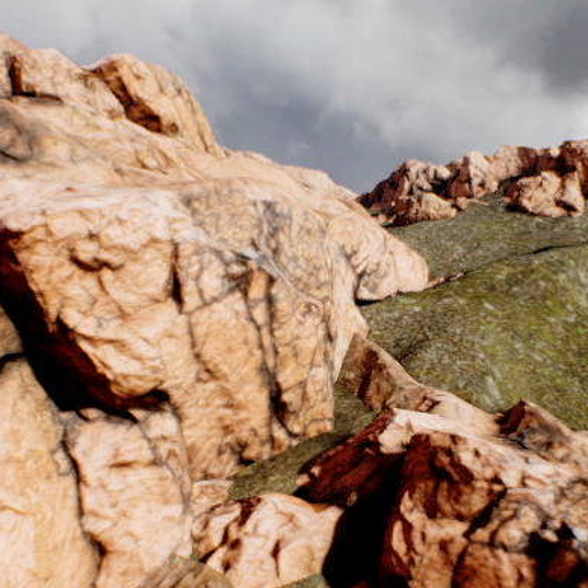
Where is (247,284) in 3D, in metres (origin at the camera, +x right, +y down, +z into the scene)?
(-2.26, -0.31, 25.57)

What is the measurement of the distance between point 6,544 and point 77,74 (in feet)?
121

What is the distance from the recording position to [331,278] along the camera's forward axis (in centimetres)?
3237

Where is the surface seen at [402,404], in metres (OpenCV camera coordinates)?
(7.44, 7.56, 31.60)

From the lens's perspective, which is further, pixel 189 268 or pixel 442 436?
pixel 189 268

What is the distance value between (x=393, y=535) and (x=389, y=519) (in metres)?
1.53

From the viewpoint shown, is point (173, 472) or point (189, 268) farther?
point (189, 268)

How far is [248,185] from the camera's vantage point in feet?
101

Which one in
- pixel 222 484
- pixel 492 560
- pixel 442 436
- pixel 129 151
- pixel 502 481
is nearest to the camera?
pixel 492 560

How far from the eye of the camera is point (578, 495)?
17.0 m

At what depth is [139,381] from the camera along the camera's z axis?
71.8 feet

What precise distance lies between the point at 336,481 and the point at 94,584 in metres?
11.5

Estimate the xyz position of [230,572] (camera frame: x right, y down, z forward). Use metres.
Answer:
(-2.68, 11.76, 19.51)

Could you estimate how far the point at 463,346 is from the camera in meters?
38.7

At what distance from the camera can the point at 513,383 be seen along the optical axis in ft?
117

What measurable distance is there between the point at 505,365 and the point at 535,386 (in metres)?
2.90

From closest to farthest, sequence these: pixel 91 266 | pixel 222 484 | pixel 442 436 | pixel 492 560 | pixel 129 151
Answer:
pixel 492 560 → pixel 442 436 → pixel 91 266 → pixel 222 484 → pixel 129 151

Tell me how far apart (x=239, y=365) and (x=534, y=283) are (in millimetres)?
38688

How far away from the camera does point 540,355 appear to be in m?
40.7

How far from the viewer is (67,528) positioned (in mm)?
19578

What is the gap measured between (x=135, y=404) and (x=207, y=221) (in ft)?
32.6

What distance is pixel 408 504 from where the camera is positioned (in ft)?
64.0

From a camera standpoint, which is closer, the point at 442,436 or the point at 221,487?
the point at 442,436
